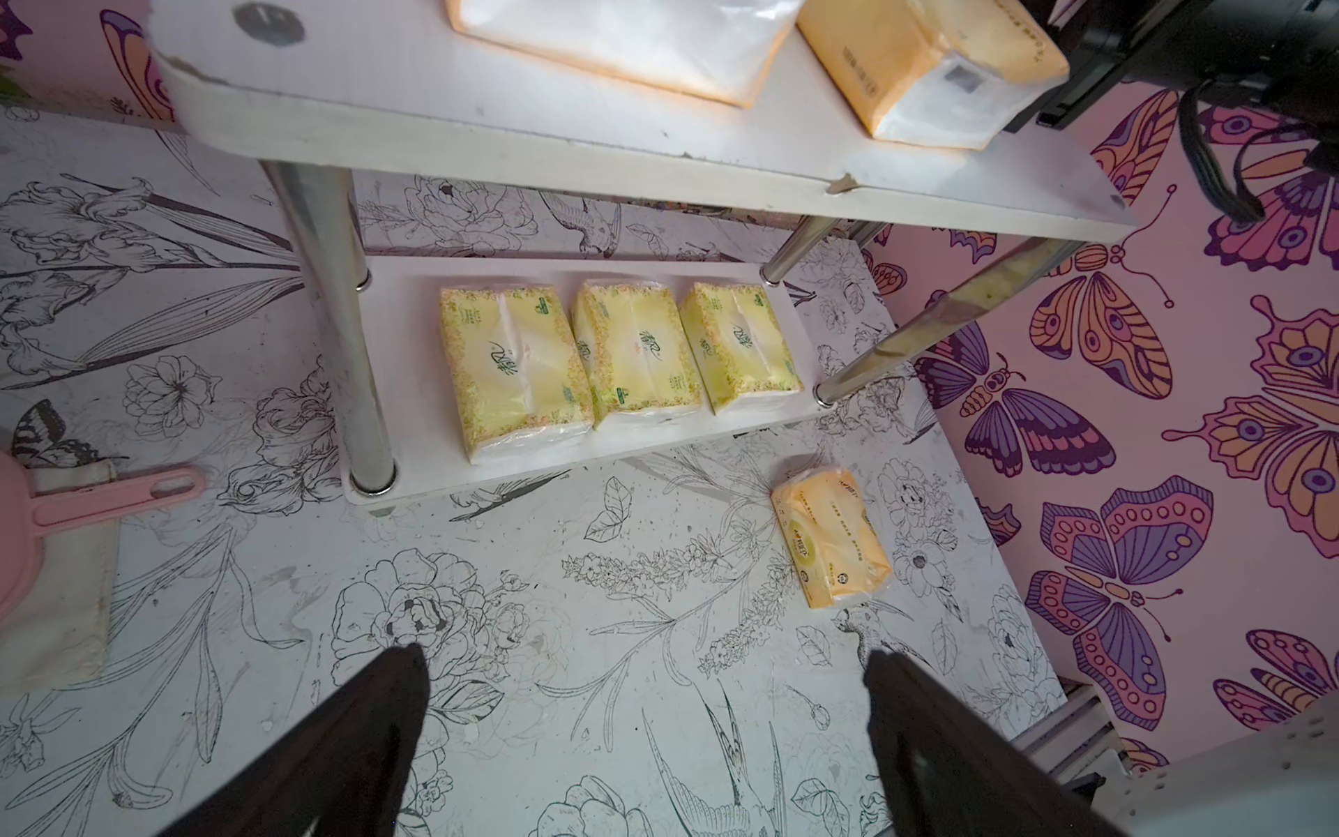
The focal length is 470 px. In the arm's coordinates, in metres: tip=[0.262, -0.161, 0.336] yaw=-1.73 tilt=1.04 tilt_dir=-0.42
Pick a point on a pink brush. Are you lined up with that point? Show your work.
Pink brush: at (91, 510)
Going straight down, the gripper lands at: (476, 690)
Error right in the picture ≈ -0.257 m
Error up in the picture ≈ 0.093 m
Picture right, in the arm's axes = (cos(yaw), sin(yaw)) = (cos(-1.73), sin(-1.73)) = (-0.159, -0.987)
Picture up, in the arm's axes = (-sin(yaw), cos(yaw)) = (0.987, -0.159)
Move = error right × picture right + error up × picture up = -0.257 × (-0.159, -0.987) + 0.093 × (0.987, -0.159) = (0.133, 0.239) m
Target = tip + move = (0.262, -0.161) + (0.133, 0.239) = (0.395, 0.078) m
Distance to move = √(0.133² + 0.239²) = 0.274 m
Lined up (within 0.02 m)? 0.274 ≥ 0.02, so no
